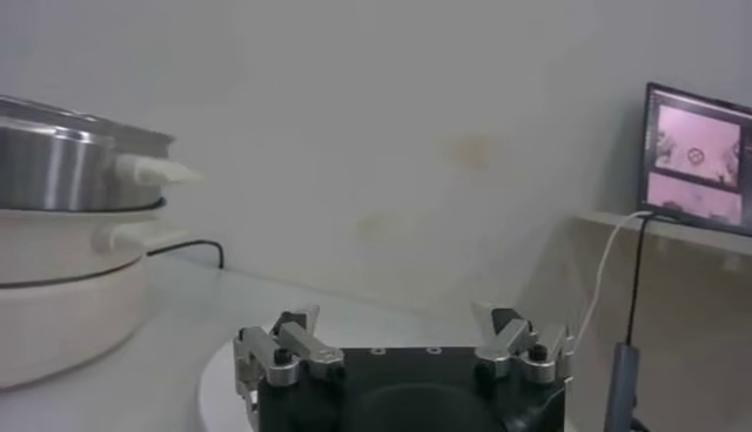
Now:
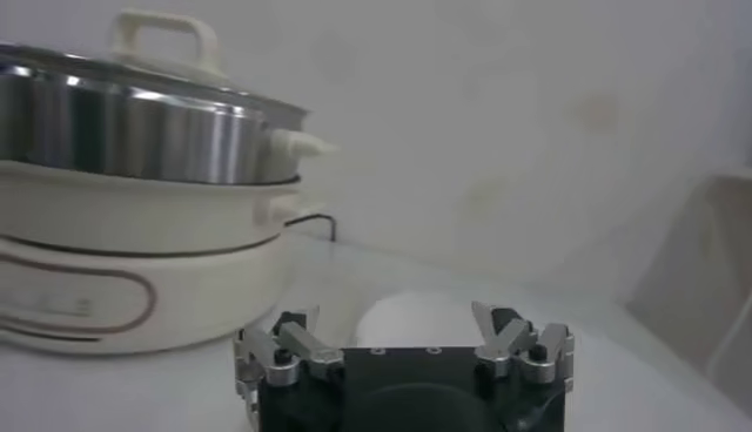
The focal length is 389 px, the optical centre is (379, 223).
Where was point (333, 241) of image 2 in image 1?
[220, 267]
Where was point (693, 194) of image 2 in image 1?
[555, 230]
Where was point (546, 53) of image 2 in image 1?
[432, 98]
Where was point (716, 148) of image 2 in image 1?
[571, 192]
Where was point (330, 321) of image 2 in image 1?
[195, 352]
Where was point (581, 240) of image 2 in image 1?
[462, 269]
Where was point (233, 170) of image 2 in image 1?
[76, 197]
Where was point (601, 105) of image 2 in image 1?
[479, 148]
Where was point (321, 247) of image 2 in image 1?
[205, 273]
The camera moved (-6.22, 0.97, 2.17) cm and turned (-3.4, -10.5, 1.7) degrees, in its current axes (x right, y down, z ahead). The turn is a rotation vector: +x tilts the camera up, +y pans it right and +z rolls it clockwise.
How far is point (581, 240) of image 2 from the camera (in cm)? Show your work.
Same point in image 1: (462, 269)
Lens distortion: small
Without the rotation = (462, 269) rotated by (3.4, 10.5, -1.7) degrees = (541, 244)
Shift in x = 541 − 581 = -40 px
Pixels from centre = 541 − 379 = 162 px
Depth = (focal length × move right − pixels from centre × move ahead) ÷ shift = (389 × (-6.22) − 162 × 2.17) ÷ (-40) = (-2419.58 − 351.54) ÷ (-40) = -2771.12 ÷ (-40) = 69.3 cm
